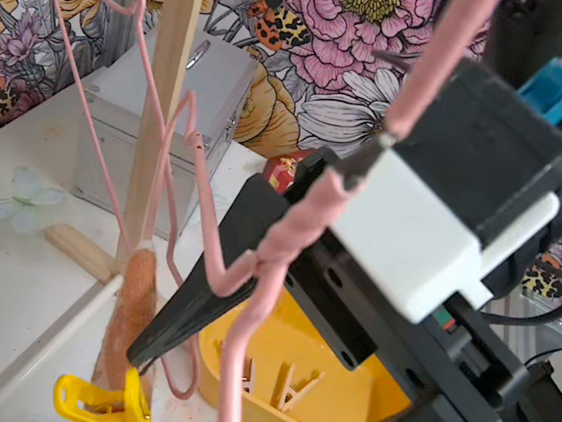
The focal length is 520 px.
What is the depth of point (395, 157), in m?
0.11
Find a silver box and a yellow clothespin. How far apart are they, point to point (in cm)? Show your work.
Silver box: pixel (221, 67), depth ≈ 72.7 cm
Yellow clothespin: pixel (104, 410), depth ≈ 19.4 cm
Offset across the image ≈ 24.5 cm
Depth offset = 72.7 − 19.4 = 53.3 cm
Total distance = √(offset across the image² + depth offset²) = √(24.5² + 53.3²) = 58.7 cm
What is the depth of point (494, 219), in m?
0.10
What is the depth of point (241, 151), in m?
0.88
